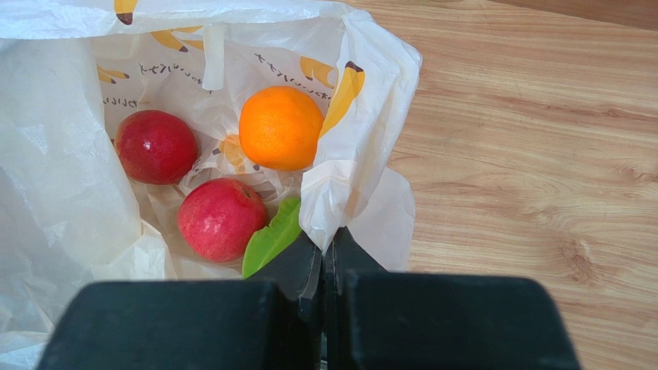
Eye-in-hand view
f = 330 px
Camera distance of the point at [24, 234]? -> 21.8 centimetres, roughly.
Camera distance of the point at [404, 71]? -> 13.2 centimetres, roughly.
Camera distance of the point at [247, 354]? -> 3.2 centimetres, roughly.
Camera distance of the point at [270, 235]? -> 28.7 centimetres, roughly.
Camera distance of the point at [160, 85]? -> 32.8 centimetres, roughly.
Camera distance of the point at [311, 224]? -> 11.1 centimetres, roughly.
